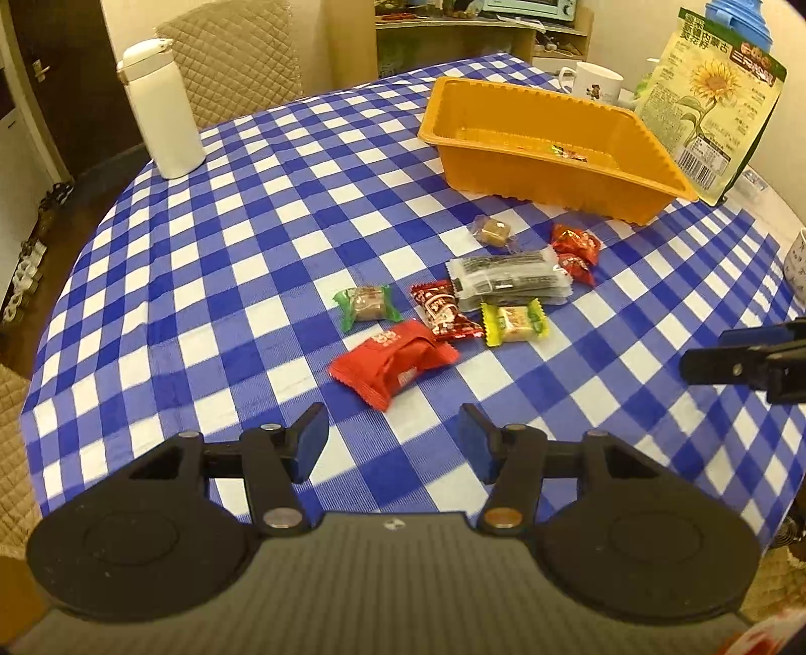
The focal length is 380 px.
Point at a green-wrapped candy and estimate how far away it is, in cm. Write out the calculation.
Position in the image: (366, 304)
Edges: (340, 313), (390, 300)
Apparent span = sqrt((390 - 340)**2 + (313 - 300)**2) = 52 px
Actual span ~ 3.6 cm
Distance from the camera = focal length * actual span / apparent span = 380 * 3.6 / 52 = 26.3 cm
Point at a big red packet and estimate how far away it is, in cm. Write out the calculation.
Position in the image: (396, 363)
Edges: (352, 390), (432, 335)
Apparent span = sqrt((432 - 352)**2 + (390 - 335)**2) = 97 px
Actual span ~ 5.9 cm
Distance from the camera = focal length * actual span / apparent span = 380 * 5.9 / 97 = 23.1 cm
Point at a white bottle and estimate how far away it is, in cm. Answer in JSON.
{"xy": [161, 109], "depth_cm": 33.0}
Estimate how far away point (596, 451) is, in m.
0.079
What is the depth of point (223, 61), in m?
0.853
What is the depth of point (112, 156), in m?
2.053
